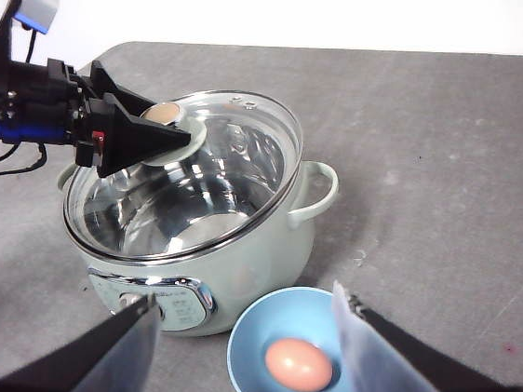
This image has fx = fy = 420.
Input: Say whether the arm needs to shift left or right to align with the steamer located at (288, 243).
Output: right
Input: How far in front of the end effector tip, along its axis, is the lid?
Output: 15.3 inches
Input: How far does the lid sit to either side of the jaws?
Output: left 1.7 inches
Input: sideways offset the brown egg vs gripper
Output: right 1.7 inches
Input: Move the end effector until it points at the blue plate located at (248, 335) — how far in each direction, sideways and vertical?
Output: left 0.0 inches; down 6.3 inches
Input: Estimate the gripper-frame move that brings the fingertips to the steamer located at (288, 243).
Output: right 1.5 inches; down 3.4 inches; forward 9.5 inches
